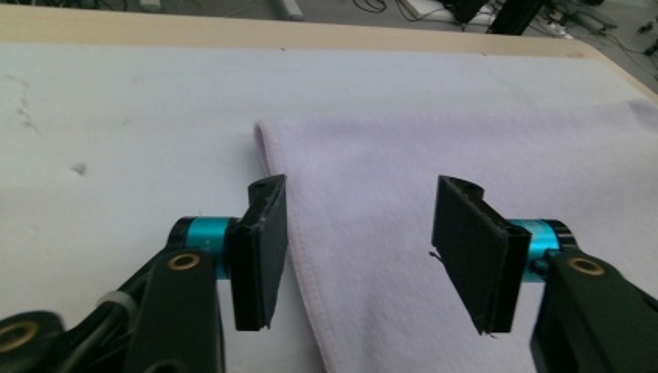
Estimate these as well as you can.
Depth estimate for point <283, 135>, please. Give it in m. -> around 0.170 metres
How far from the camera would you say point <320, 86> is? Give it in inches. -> around 8.8 inches
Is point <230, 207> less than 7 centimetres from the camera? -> nope
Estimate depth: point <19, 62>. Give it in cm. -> around 17.0 centimetres
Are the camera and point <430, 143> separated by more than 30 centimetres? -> nope
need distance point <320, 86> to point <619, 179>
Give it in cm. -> around 22.7 centimetres
